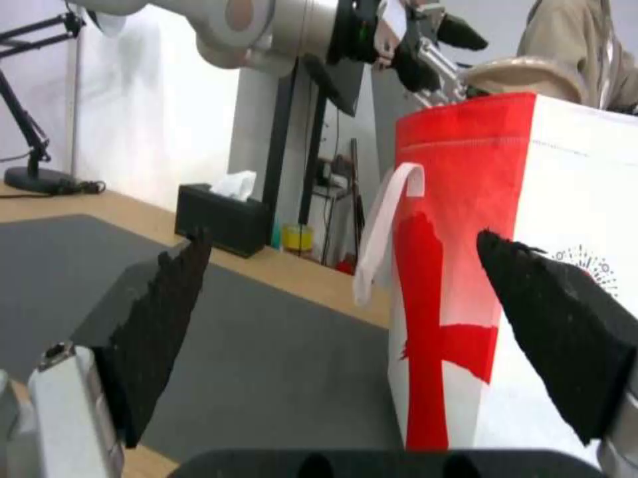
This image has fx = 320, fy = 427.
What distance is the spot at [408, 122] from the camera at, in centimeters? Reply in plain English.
The distance between the lens and the spot at [408, 122] is 32.7cm.
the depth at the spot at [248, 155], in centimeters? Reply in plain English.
Along the camera's viewing axis, the spot at [248, 155] is 109.3cm out.
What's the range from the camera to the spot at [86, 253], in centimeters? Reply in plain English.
Along the camera's viewing axis, the spot at [86, 253] is 61.3cm out.
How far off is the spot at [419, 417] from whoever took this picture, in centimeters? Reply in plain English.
Looking through the camera, the spot at [419, 417] is about 29.7cm away.
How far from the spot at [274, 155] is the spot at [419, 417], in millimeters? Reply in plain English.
The 3D distance between the spot at [419, 417] and the spot at [274, 155] comes to 877mm.
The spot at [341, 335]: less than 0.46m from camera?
No.
